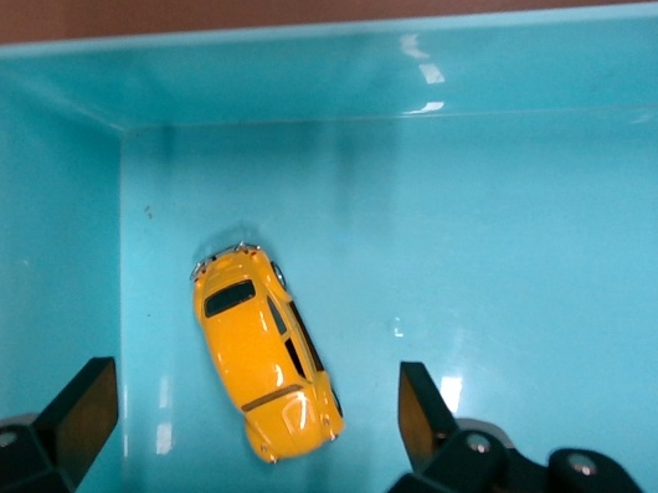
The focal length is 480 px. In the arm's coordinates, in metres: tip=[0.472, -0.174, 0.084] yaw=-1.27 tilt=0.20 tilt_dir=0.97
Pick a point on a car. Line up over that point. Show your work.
Car: at (267, 355)
Going straight down, the gripper lands at: (286, 329)
Offset right in the picture ≈ -0.008 m
Offset up in the picture ≈ -0.011 m
Picture right, in the arm's axes = (cos(yaw), sin(yaw)) = (cos(-1.27), sin(-1.27)) = (0.296, -0.955)
Picture up, in the arm's axes = (-sin(yaw), cos(yaw)) = (0.955, 0.296)
Move = offset right × picture right + offset up × picture up = -0.008 × (0.296, -0.955) + (-0.011) × (0.955, 0.296) = (-0.013, 0.004) m
New position = tip + move = (0.472, -0.174) + (-0.013, 0.004) = (0.459, -0.170) m
Distance to move = √((-0.013)² + 0.004²) = 0.014 m
Lined up before the move (within 0.02 m)? 0.014 < 0.02, so yes
